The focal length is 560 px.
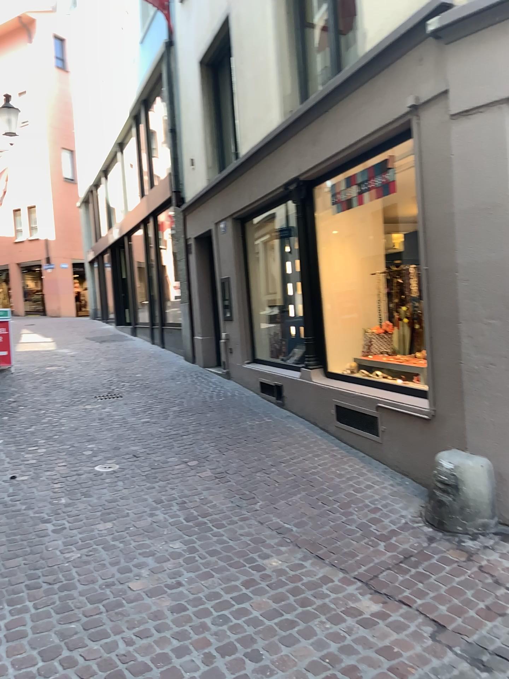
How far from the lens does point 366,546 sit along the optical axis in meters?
3.45

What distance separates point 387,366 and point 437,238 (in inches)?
54.6

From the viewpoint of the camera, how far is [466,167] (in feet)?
11.7

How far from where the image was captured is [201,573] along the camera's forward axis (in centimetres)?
318

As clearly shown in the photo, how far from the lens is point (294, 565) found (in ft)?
10.7

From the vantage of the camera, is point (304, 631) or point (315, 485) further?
point (315, 485)

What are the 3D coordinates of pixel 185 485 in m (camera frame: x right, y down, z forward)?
(-0.56, 1.19, 4.53)

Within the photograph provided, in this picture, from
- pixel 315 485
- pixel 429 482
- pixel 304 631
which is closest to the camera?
pixel 304 631

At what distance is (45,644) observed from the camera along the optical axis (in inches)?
101

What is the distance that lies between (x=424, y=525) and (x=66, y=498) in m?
2.59

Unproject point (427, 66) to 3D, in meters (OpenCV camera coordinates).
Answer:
(1.15, -1.81, 3.78)

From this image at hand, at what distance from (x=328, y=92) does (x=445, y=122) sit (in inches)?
59.2

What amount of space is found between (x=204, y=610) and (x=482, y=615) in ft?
4.49

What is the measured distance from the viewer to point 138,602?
114 inches

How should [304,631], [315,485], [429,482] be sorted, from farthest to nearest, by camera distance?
[315,485], [429,482], [304,631]

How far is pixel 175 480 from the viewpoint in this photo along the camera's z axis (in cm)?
464

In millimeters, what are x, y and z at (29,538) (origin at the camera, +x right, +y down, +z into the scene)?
(-1449, 1286, 3615)

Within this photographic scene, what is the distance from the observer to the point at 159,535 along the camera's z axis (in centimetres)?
364

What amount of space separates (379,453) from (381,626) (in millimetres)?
2244

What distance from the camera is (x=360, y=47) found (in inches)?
178

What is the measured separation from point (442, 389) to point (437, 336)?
375 millimetres
